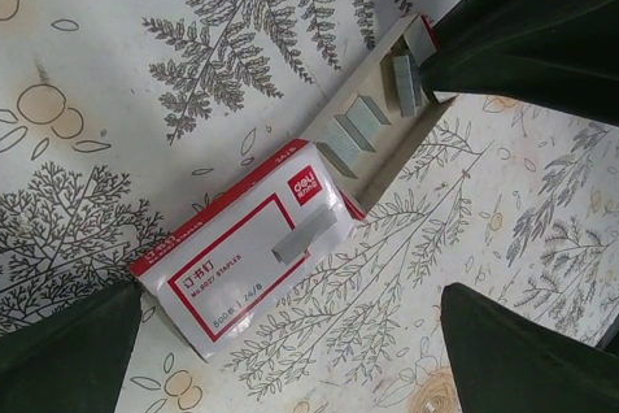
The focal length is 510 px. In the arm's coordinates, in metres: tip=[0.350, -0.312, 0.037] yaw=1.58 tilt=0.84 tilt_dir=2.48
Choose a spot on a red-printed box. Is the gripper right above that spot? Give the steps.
Red-printed box: at (279, 221)
Where the gripper would land: (256, 276)
Offset right in the image ≈ 0.008 m
Offset up in the image ≈ 0.017 m
Image right, in the arm's axes = (cos(yaw), sin(yaw)) = (cos(1.58), sin(1.58)) = (-0.009, 1.000)
Image up, in the arm's axes = (-sin(yaw), cos(yaw)) = (-1.000, -0.009)
Move = offset right × image right + offset up × image up = 0.008 × (-0.009, 1.000) + 0.017 × (-1.000, -0.009) = (-0.017, 0.008) m
Goal = tip + move = (0.350, -0.312) + (-0.017, 0.008) = (0.333, -0.304) m
Distance to move = √((-0.017)² + 0.008²) = 0.019 m
Lined up (within 0.02 m)? 0.019 < 0.02, so yes
